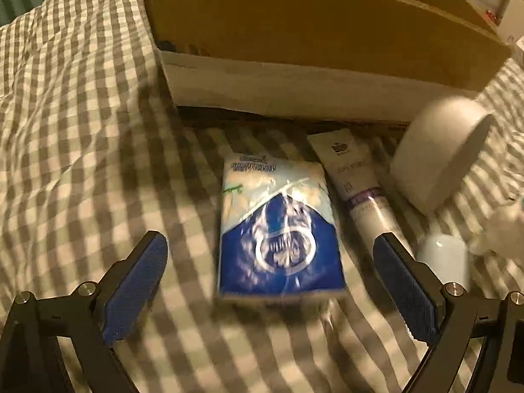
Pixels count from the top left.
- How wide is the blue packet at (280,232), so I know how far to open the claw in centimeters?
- Around 5.2 centimeters, I'd say.
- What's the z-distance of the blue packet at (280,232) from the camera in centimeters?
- The camera is 10.7 centimeters from the blue packet at (280,232).
